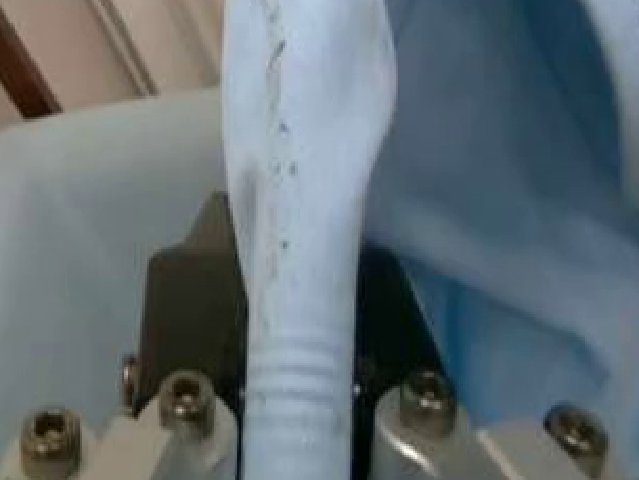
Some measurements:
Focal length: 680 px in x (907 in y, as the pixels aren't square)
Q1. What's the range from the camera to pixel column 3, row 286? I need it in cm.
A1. 61.2

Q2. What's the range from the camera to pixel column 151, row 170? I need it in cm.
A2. 72.6

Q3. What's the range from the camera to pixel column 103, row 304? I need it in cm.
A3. 73.5

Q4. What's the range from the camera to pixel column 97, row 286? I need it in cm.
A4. 73.0

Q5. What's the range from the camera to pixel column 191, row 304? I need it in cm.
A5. 12.1

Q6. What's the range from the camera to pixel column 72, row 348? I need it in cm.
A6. 67.2

